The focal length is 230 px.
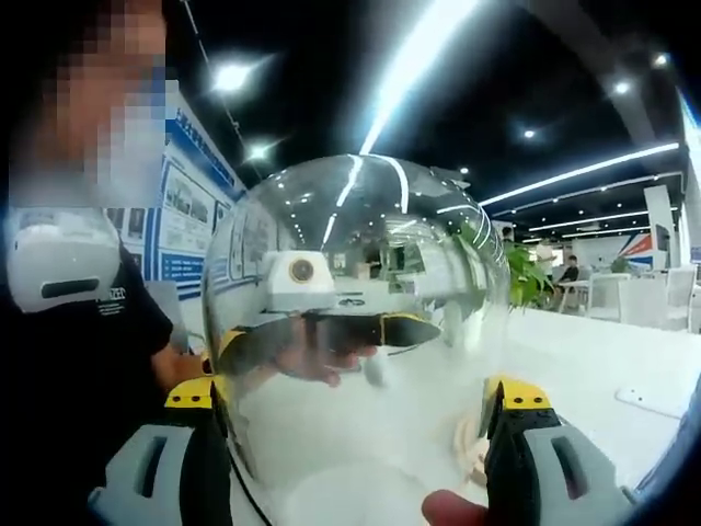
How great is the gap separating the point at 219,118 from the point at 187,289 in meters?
1.951

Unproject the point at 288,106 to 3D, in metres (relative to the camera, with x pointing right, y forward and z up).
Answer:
(-0.828, 2.099, 1.886)

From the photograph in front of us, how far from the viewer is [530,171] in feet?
9.425

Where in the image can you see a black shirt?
[77,361]

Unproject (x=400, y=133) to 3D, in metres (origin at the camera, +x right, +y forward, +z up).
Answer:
(0.535, 2.657, 1.812)

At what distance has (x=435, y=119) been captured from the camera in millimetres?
2309

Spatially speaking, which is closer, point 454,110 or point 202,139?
point 202,139

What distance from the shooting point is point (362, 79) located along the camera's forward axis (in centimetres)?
173.5

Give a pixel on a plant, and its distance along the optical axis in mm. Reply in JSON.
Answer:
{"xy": [526, 274], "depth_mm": 449}

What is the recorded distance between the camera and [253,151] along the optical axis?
2.923 metres

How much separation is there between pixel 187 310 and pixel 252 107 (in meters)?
2.336

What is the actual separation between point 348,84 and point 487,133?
6.179 ft

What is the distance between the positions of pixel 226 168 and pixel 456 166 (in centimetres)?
351.3

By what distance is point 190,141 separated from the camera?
151.7cm

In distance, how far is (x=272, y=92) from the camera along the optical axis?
1.817 metres

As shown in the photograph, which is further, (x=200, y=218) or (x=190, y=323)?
(x=200, y=218)

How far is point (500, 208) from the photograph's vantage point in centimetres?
447.3

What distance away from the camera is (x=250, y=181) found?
3.715 m

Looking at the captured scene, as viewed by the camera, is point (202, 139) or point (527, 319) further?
point (202, 139)
